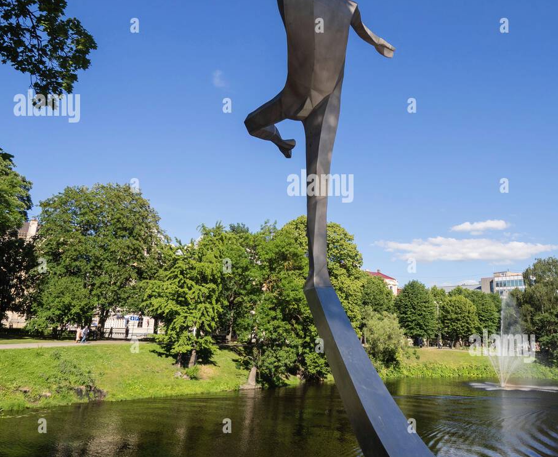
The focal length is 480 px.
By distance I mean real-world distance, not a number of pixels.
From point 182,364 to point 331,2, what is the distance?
97.1ft

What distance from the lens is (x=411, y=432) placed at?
19.2 ft

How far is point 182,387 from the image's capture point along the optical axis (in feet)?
99.2

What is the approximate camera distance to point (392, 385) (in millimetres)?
37540

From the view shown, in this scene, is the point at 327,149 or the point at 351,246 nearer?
the point at 327,149

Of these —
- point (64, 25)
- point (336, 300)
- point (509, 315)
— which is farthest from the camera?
point (509, 315)

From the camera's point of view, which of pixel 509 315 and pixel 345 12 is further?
pixel 509 315

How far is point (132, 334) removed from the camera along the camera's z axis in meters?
47.6

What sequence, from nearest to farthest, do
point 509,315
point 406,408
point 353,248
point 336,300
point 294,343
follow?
point 336,300
point 406,408
point 294,343
point 353,248
point 509,315

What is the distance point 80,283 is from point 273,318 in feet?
44.9

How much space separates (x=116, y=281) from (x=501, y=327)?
5386cm

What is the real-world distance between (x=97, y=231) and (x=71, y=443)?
22.3m

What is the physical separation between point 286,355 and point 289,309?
120 inches

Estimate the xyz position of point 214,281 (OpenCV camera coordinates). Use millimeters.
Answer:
(-4393, 3622, 33508)

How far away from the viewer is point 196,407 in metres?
25.7

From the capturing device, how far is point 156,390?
95.7 feet

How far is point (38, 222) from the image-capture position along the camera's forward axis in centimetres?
3884

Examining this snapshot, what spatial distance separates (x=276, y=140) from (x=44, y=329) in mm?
29830

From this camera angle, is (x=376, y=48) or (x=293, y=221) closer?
(x=376, y=48)

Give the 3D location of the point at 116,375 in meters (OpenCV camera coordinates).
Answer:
(-9.38, 8.53, 29.08)

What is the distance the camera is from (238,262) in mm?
33547

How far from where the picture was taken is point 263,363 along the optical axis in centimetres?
3243

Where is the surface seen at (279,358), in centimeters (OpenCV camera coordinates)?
(9, 863, 3232)
